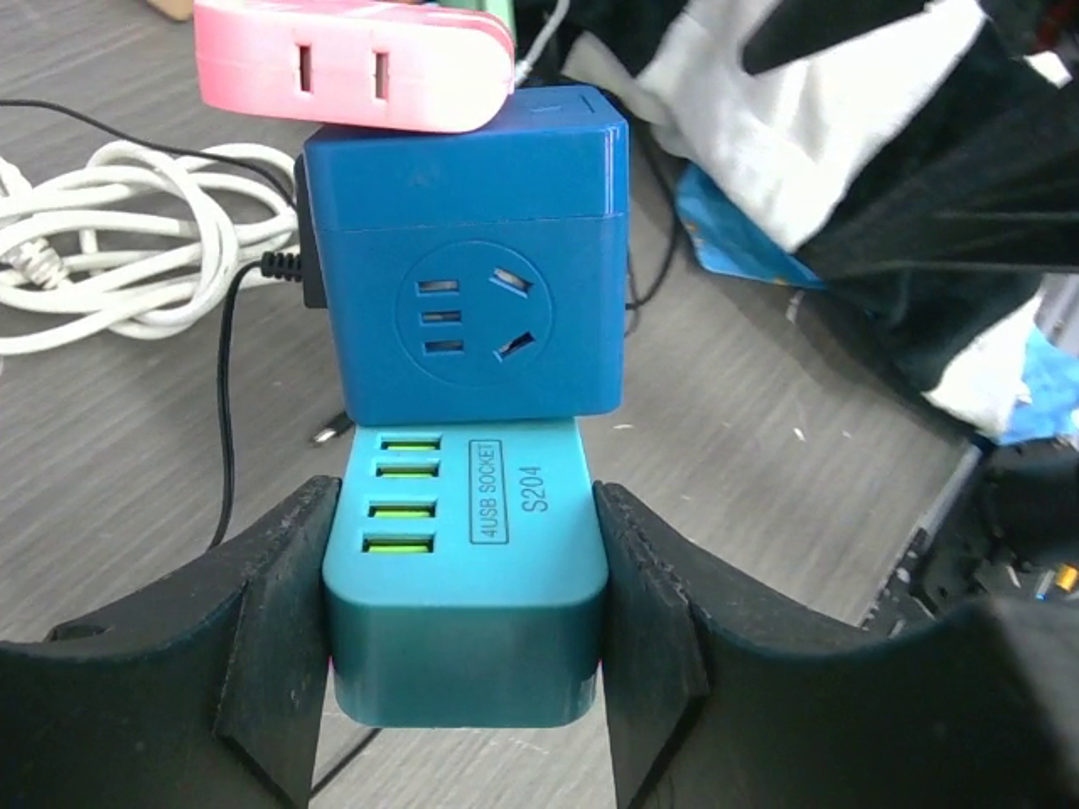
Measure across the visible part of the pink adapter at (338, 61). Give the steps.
Real span ~ 4.9 cm
Opposite edges: (196, 49), (512, 76)
Span in the image = sqrt((512 - 196)**2 + (76 - 49)**2) = 317 px
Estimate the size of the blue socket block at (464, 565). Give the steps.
Real span ~ 5.4 cm
Opposite edges: (460, 427), (470, 725)
Span in the image = sqrt((470 - 460)**2 + (725 - 427)**2) = 298 px
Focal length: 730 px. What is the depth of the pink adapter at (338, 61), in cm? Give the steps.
Depth = focal length * real span / span in the image = 730 * 4.9 / 317 = 11.3 cm
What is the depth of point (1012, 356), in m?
0.469
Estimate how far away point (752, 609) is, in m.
0.080
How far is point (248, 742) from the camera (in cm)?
8.6
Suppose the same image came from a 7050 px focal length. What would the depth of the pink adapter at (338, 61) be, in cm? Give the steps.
Depth = focal length * real span / span in the image = 7050 * 4.9 / 317 = 109.0 cm
